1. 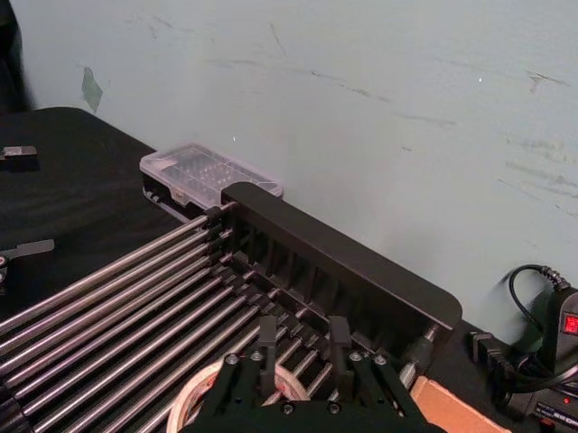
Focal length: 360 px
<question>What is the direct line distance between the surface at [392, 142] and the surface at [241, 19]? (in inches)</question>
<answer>7.9 in</answer>
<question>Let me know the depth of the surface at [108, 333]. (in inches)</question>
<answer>10.8 in</answer>
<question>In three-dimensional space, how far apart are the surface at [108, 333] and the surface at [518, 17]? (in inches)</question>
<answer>14.2 in</answer>
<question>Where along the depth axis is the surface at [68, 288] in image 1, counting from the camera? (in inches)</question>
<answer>9.1 in</answer>
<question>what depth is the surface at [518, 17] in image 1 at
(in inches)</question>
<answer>8.7 in</answer>
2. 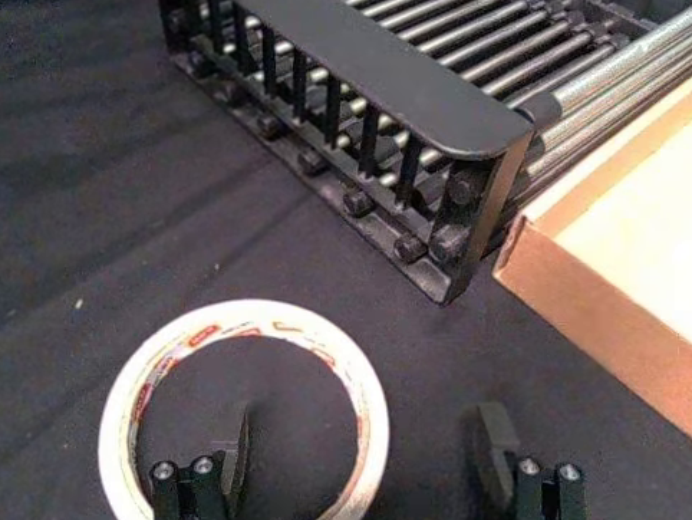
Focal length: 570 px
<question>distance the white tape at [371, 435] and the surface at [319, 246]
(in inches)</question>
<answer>3.6 in</answer>
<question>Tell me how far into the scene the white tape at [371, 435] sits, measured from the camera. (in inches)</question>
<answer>7.2 in</answer>
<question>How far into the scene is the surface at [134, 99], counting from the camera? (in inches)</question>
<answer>11.8 in</answer>
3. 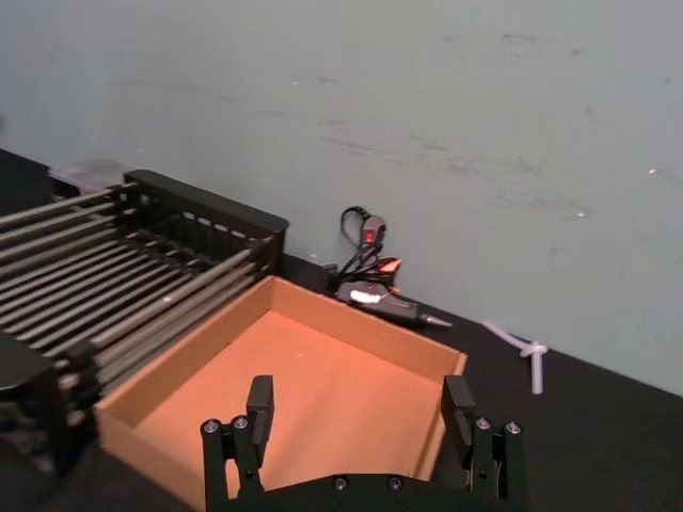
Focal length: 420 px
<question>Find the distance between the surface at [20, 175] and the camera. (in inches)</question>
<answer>25.3 in</answer>
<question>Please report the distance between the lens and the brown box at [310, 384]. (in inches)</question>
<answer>14.0 in</answer>
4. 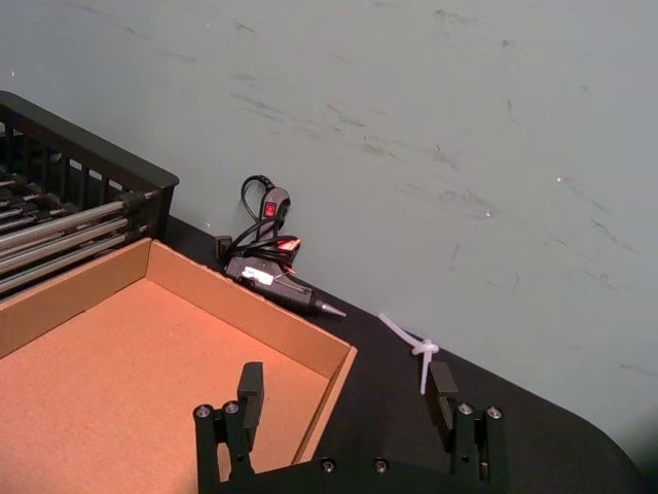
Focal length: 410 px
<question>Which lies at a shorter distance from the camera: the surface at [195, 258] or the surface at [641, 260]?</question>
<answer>the surface at [641, 260]</answer>
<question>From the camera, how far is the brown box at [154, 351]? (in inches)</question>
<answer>11.6 in</answer>
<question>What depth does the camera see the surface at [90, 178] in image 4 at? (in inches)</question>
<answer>14.9 in</answer>
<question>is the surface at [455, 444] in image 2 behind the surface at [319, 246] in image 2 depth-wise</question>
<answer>nope</answer>
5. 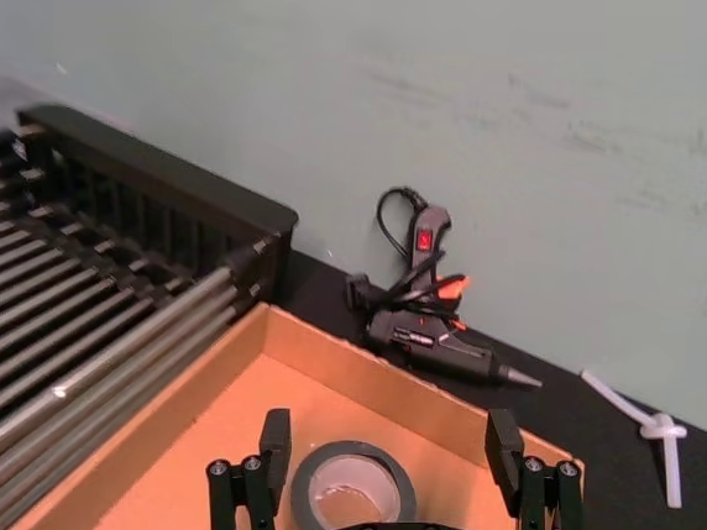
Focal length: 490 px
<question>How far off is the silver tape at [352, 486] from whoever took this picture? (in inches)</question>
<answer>9.8 in</answer>
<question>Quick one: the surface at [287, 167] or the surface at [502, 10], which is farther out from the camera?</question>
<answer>the surface at [287, 167]</answer>
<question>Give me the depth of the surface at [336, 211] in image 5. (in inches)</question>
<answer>15.2 in</answer>
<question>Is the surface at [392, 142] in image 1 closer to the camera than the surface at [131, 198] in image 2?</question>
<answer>nope</answer>
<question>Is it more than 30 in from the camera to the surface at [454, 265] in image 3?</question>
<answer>nope</answer>
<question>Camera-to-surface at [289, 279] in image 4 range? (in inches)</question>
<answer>15.3 in</answer>
